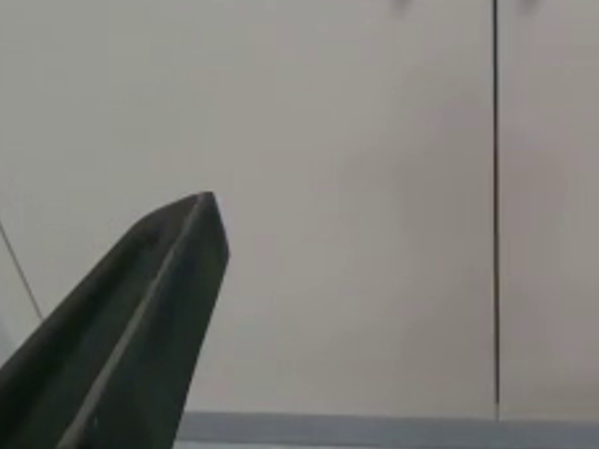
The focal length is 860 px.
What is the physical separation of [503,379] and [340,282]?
0.174m

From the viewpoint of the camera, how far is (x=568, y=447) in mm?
834

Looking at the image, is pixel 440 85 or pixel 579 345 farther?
pixel 579 345

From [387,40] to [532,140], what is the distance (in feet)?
0.404

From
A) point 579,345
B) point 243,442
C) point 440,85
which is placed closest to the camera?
point 440,85

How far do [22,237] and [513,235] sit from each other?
0.392 meters

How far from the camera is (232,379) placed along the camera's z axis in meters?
0.801

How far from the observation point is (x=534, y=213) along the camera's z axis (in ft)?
2.064

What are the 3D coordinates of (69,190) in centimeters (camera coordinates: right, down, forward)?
(-17.0, -2.5, 70.6)

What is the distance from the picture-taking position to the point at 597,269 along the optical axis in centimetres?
64.7

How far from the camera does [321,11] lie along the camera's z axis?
0.572m

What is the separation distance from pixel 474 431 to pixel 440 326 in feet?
0.615

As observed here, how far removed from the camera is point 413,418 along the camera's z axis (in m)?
0.847

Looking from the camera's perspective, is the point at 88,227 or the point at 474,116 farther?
the point at 88,227

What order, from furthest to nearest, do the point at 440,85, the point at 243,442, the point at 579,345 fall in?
1. the point at 243,442
2. the point at 579,345
3. the point at 440,85

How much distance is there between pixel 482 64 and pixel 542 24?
4.9 centimetres

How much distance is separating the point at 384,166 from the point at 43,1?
24.9 cm

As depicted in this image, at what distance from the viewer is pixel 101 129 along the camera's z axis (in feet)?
2.186

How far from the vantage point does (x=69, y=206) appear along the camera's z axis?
717 mm

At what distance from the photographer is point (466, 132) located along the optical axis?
602mm

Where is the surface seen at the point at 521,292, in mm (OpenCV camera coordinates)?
(179, 56, 677)

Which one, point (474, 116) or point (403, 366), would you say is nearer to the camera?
point (474, 116)

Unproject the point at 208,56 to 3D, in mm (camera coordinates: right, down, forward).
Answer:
(-58, -113, 611)
